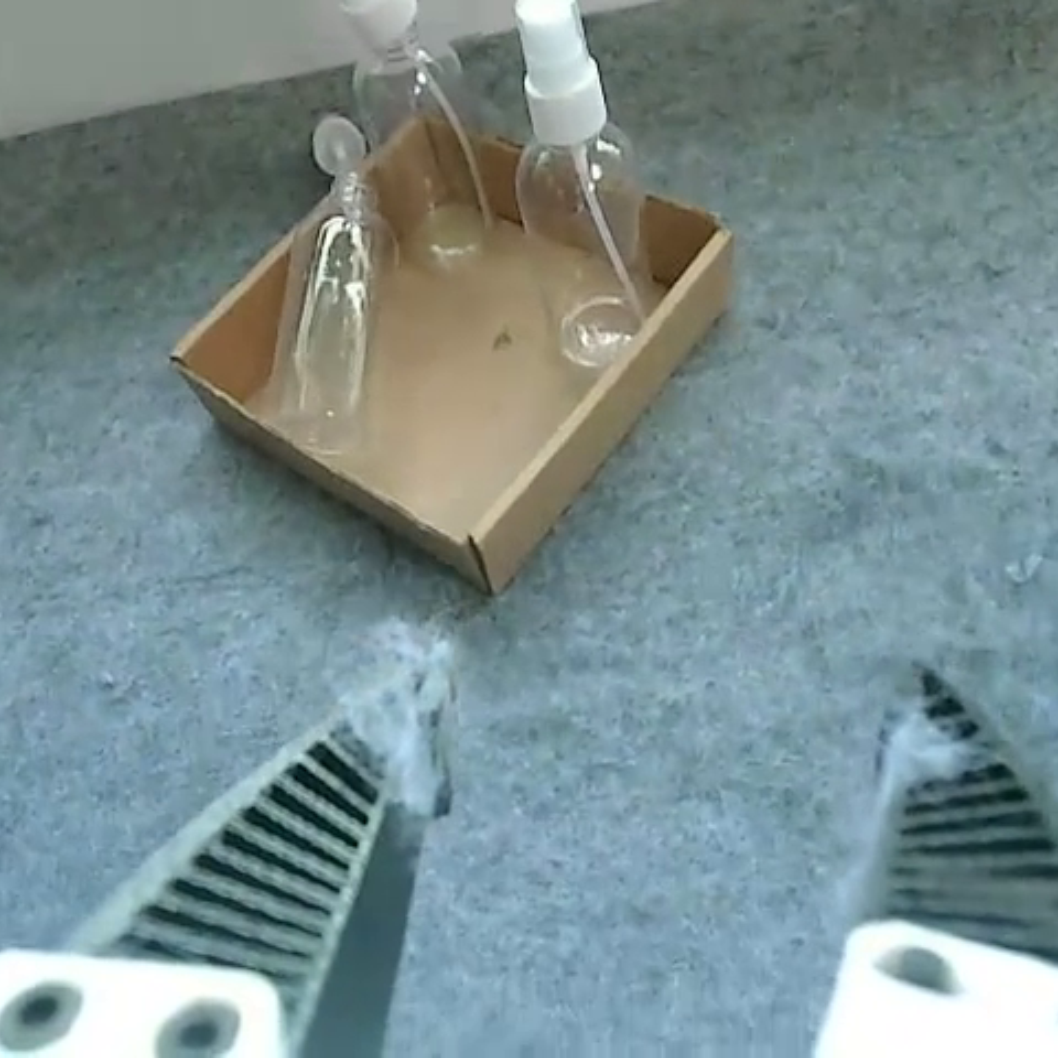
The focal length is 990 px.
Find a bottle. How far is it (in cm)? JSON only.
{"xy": [578, 186], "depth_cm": 31.1}
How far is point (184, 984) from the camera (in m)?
0.08
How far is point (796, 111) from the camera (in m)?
0.42
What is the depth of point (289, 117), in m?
0.49
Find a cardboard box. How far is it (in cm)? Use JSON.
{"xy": [490, 430], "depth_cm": 37.5}
